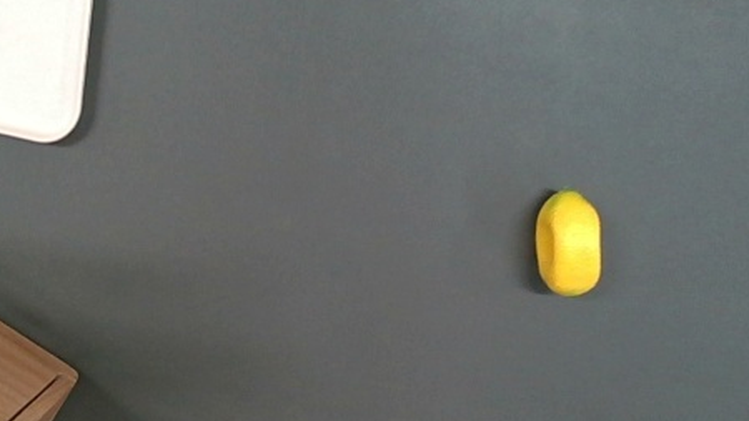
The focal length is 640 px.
true length of the lemon at <568, 220> (inches) = 3.2
